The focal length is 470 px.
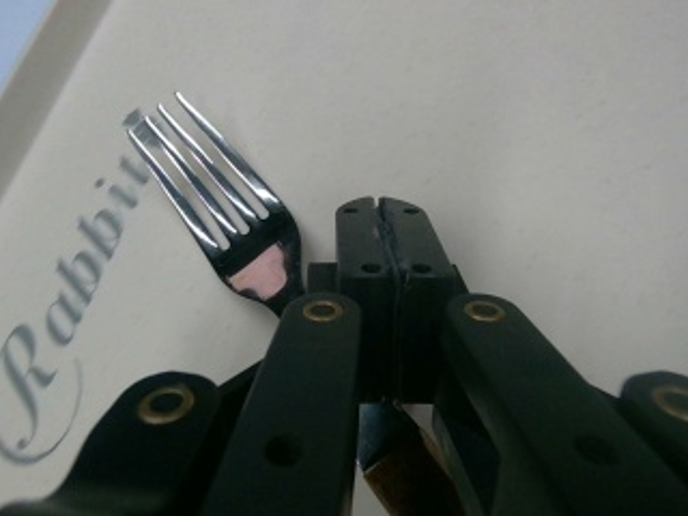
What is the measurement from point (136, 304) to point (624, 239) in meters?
0.120

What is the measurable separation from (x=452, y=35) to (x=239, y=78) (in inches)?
2.47

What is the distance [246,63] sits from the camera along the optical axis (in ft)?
0.464

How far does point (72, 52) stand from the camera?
157 mm

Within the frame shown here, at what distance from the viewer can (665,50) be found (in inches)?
4.41

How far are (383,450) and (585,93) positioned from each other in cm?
9.6

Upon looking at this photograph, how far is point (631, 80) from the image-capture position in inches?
4.40

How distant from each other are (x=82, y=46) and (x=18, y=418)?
0.396 feet

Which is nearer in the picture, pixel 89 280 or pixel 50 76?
pixel 89 280

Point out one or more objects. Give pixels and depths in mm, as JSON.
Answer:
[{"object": "tray floor", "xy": [588, 130], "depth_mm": 110}, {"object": "steel fork", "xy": [213, 194], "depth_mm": 129}, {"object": "brown handle", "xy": [396, 474], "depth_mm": 82}]

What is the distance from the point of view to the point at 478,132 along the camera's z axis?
0.117 meters

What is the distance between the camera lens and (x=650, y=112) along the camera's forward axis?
10.8 centimetres

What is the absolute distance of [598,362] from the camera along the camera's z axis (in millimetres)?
95

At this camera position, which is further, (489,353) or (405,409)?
(405,409)

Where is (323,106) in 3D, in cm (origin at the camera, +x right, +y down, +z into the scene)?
(-0.6, -4.2, 13.0)

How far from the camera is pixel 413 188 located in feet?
0.381

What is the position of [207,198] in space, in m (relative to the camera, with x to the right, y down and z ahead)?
(-0.038, -0.016, 0.129)

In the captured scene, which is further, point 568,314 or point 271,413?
point 568,314
